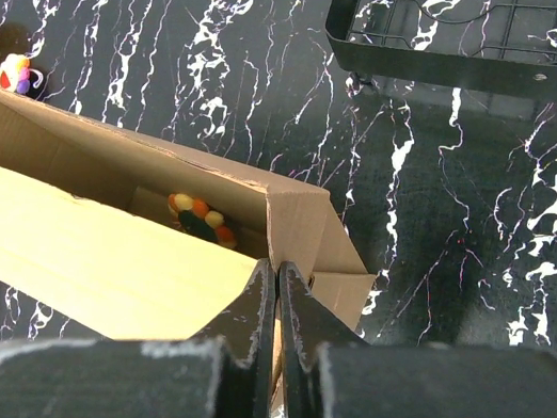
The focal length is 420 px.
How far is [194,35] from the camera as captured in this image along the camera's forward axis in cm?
44.9

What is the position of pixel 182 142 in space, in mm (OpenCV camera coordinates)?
(-97, -68, 427)

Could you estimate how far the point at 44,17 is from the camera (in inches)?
21.27

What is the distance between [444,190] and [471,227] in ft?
0.117

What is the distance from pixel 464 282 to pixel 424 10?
0.236 metres

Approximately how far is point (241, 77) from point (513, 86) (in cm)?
24.2

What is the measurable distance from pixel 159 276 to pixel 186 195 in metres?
0.162

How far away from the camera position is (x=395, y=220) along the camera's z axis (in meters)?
0.339

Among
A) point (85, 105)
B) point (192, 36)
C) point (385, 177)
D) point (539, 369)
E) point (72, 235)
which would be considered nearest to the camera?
point (539, 369)

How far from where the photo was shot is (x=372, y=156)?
35.6 centimetres

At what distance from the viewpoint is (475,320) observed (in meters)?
0.305

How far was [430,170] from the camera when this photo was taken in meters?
0.338

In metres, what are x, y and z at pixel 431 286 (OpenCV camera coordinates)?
(0.118, 0.060, 0.320)

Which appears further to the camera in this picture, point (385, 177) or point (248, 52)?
point (248, 52)

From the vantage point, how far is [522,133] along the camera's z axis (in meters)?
0.320

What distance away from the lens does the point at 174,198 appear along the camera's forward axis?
13.67 inches

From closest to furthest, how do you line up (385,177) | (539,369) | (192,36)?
(539,369)
(385,177)
(192,36)

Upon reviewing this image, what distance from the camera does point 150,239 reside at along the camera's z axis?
0.195m

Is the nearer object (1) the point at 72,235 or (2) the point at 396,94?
(1) the point at 72,235

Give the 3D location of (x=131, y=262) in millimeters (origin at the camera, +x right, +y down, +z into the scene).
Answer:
(-69, 25, 197)

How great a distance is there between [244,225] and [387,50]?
0.577 feet

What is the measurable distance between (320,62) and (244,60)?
8.0cm

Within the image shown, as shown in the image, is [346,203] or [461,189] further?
[346,203]
